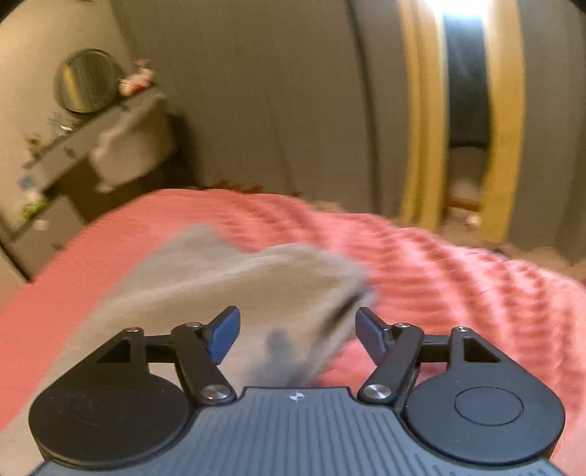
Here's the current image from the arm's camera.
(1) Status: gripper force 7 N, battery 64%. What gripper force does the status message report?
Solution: 7 N
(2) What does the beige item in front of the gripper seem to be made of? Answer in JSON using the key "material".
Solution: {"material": "fabric"}
(3) Tell me if the surface at (244, 214) is farther away than the surface at (159, 141).
Solution: No.
(4) Please tell me the depth of the bed at (458, 278) as seen from the camera. Use a full sentence.
Solution: In camera coordinates, the bed at (458, 278) has a depth of 20.4 cm.
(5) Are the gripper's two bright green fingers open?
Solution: The gripper's fingers are black, not bright green, and they are spread apart.
(6) How far off is the surface at (109, 115) from whoever took this picture? Use a full sentence.
Solution: From the viewpoint of this photo, the surface at (109, 115) is 105.3 cm away.
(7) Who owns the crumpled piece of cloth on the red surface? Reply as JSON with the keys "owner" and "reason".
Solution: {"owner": null, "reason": "The photo doesn't show who the cloth belongs to."}
(8) Need the farther of the surface at (179, 159) and the surface at (327, 361) from the camera. Use a full sentence.
Solution: For the surface at (179, 159) versus the surface at (327, 361), the deeper object is the surface at (179, 159).
